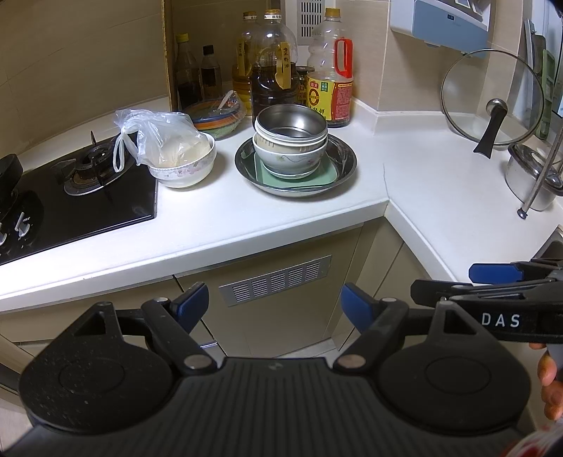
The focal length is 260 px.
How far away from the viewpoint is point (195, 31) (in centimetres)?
55.6

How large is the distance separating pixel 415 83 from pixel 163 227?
25.21 inches

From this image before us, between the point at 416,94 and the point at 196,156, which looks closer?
the point at 196,156

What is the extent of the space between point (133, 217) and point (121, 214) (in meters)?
0.031

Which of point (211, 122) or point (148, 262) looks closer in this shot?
point (148, 262)

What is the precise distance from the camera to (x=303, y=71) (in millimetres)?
566

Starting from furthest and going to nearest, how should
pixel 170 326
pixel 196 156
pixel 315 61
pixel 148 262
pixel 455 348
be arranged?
pixel 315 61, pixel 196 156, pixel 148 262, pixel 170 326, pixel 455 348

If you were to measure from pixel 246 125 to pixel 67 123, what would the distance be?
0.612 meters

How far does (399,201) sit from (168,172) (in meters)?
0.383

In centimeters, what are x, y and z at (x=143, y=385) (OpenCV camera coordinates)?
(-3.1, 3.9, 4.8)

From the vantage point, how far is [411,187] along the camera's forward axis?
0.432 m

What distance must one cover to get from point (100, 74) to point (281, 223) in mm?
715

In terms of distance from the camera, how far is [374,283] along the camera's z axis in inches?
22.03

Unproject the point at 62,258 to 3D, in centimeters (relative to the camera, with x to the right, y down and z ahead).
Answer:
(-36.6, 6.1, 33.8)

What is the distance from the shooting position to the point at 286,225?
376mm

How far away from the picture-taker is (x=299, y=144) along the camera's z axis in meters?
0.367

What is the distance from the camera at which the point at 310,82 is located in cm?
53.8

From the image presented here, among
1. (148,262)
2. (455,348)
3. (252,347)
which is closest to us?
(455,348)

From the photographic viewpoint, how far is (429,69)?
482 millimetres

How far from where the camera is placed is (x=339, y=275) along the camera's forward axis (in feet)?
1.911

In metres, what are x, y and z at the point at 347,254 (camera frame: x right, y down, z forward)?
(0.153, 0.065, 0.527)

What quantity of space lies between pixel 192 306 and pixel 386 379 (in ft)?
0.298

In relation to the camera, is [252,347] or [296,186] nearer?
[296,186]
